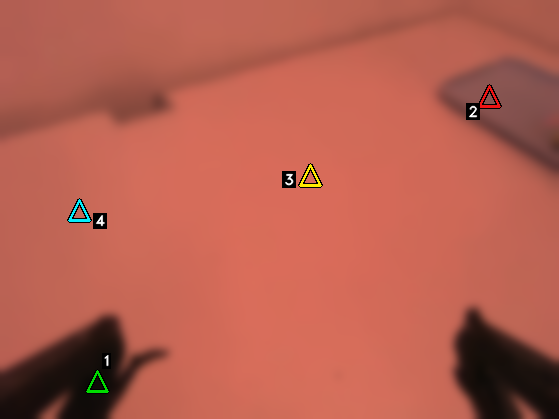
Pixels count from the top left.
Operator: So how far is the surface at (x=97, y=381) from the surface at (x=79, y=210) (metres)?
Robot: 0.220 meters.
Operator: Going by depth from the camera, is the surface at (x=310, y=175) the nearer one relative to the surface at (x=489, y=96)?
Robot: Yes.
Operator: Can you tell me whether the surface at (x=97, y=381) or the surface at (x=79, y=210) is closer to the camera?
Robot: The surface at (x=97, y=381).
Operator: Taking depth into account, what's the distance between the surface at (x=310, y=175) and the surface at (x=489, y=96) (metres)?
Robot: 0.359 meters.
